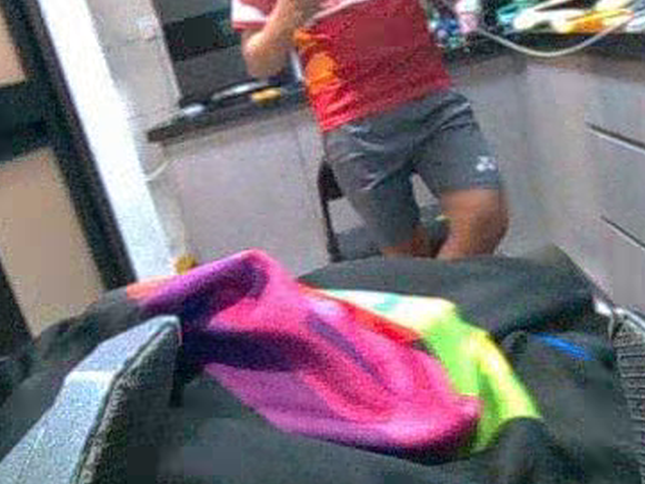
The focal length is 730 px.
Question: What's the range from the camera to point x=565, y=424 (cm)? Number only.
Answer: 16.7

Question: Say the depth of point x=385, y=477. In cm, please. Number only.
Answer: 14.5

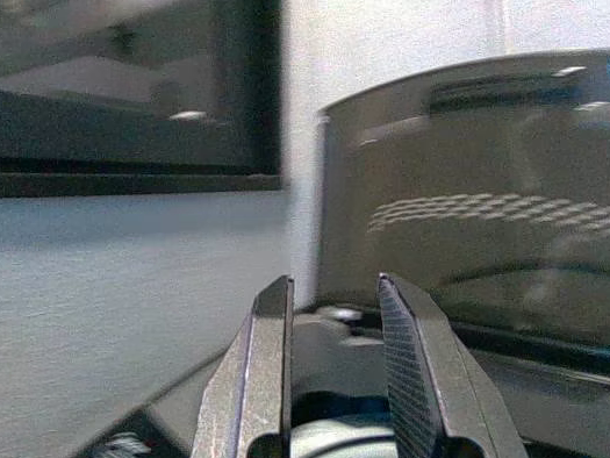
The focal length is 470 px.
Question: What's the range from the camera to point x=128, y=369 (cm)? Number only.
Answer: 57.4

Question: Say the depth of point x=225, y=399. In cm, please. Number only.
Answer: 7.3

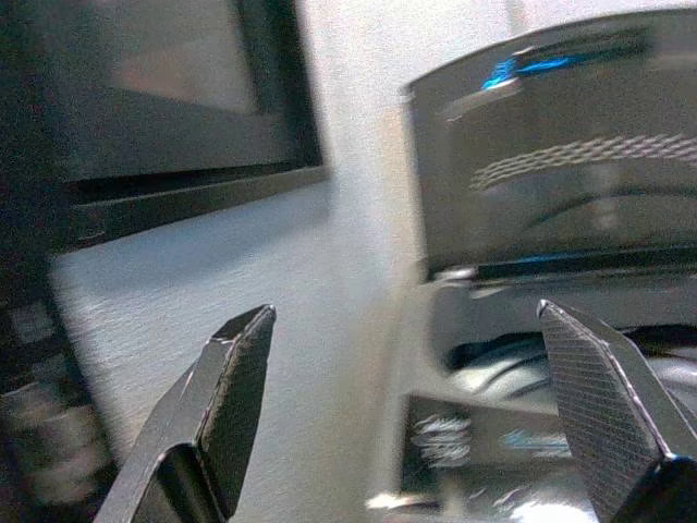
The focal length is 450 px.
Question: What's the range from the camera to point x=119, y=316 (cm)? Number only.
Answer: 31.6

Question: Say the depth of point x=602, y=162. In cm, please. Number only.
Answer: 54.8

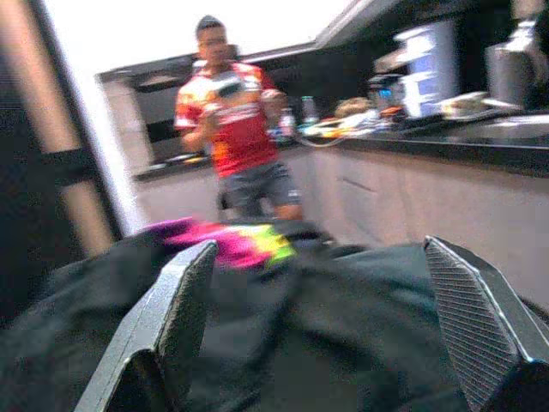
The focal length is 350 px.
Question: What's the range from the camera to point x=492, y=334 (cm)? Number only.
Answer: 7.4

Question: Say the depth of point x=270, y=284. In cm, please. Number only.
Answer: 17.0

